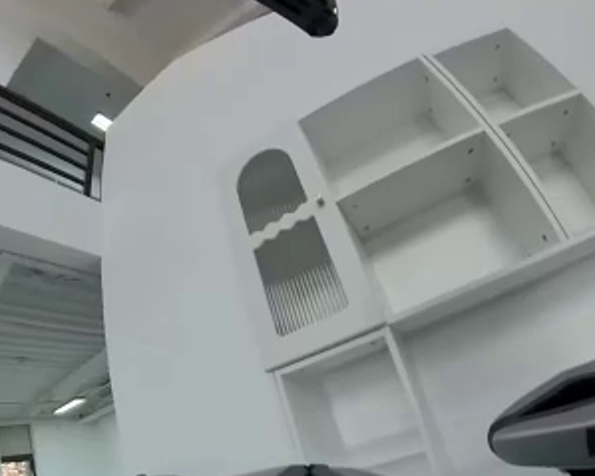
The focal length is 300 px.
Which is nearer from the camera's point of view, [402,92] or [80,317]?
[402,92]

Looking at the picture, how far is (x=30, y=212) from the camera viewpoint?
141.8cm

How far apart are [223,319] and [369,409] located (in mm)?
621

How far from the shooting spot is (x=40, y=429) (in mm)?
3462

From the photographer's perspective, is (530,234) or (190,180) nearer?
(530,234)

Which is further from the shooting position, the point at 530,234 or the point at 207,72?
the point at 207,72

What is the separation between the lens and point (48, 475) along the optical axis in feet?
9.754

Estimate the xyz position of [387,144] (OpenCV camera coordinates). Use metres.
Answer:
(0.296, -0.323, 1.022)

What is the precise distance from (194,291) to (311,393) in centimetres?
70.6

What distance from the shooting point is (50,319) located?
2.315 metres

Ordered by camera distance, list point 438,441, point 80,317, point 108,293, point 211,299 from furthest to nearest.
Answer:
point 80,317
point 108,293
point 211,299
point 438,441

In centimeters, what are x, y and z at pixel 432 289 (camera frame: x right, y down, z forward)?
(37.7, 13.1, 78.8)

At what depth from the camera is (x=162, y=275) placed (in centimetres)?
133.6

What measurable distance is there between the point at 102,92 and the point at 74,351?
3.009 m

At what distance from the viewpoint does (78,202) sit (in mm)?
1769

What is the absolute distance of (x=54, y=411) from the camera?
11.124ft

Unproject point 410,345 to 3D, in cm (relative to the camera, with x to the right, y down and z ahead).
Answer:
(31.6, 28.5, 75.8)

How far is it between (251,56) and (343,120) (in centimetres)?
106.2

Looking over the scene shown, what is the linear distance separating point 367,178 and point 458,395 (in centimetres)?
72.0

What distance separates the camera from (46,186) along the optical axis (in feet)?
5.237

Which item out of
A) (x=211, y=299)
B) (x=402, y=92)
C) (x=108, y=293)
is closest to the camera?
(x=402, y=92)

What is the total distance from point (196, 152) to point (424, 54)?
3.708ft

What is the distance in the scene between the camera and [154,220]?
1515mm
